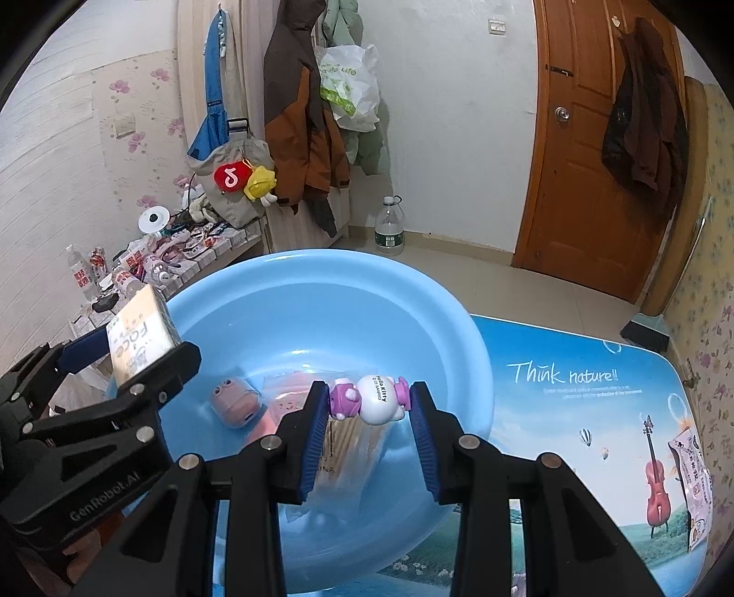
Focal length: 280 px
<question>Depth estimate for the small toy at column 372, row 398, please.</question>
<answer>Approximately 11.1 centimetres.</answer>
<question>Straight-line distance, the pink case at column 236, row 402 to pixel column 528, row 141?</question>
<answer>Approximately 149.1 centimetres.</answer>
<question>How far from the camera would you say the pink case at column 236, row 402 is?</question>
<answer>Approximately 20.4 centimetres.</answer>
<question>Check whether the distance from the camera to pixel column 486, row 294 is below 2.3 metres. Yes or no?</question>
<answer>Yes.</answer>
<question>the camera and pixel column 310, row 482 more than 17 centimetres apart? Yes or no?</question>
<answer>No.</answer>
